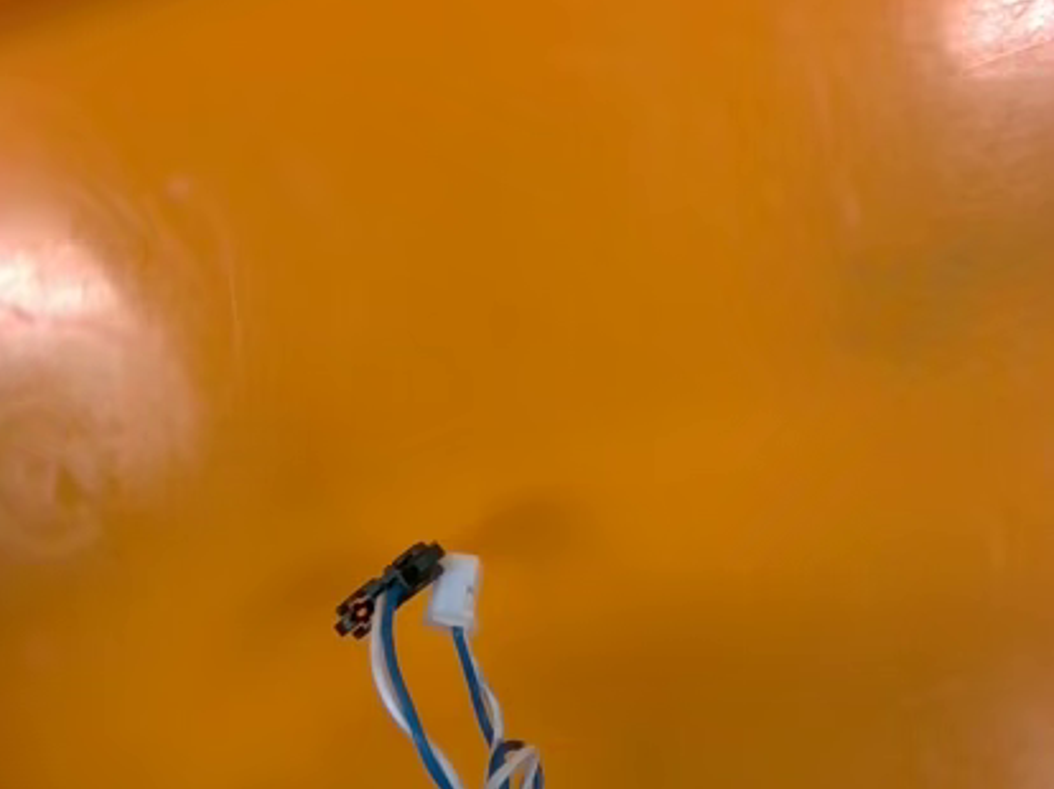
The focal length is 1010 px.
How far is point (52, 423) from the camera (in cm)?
13.0
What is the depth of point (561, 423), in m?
0.130
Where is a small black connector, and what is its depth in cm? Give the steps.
Pixel: (413, 568)
Opposite edges: (337, 632), (439, 548)
Span in the image = sqrt((439 - 337)^2 + (632 - 548)^2) = 132 px
Actual span ≈ 1.8 cm
Distance = focal length * actual span / span in the image = 1010 * 1.8 / 132 = 13.8 cm
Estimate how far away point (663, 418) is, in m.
0.130
